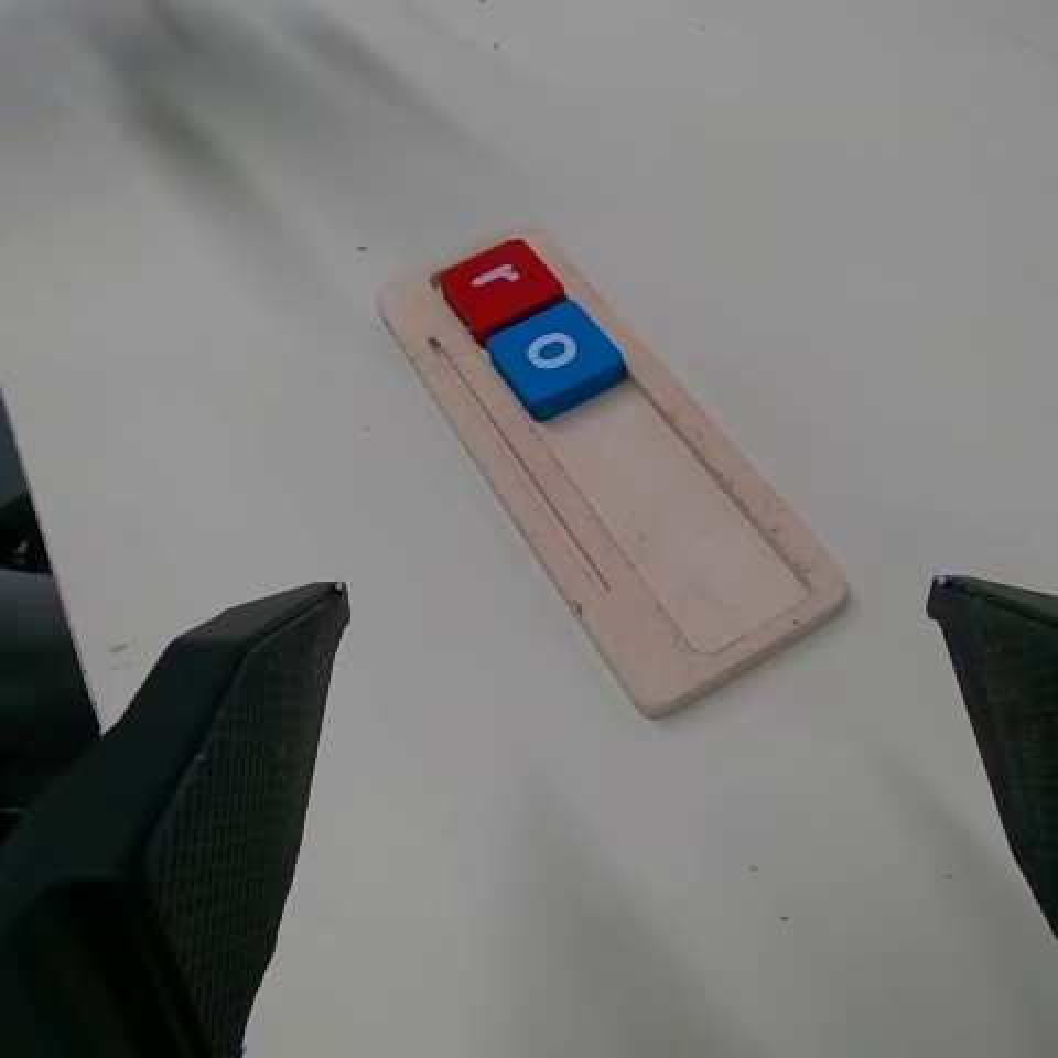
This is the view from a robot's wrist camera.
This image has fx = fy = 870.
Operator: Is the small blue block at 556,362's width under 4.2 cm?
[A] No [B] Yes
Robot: B
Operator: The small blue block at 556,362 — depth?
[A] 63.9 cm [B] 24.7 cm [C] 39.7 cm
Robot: B
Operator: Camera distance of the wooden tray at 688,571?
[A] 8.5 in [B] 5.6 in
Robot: A
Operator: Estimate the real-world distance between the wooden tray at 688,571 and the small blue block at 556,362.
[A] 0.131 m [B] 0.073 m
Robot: B
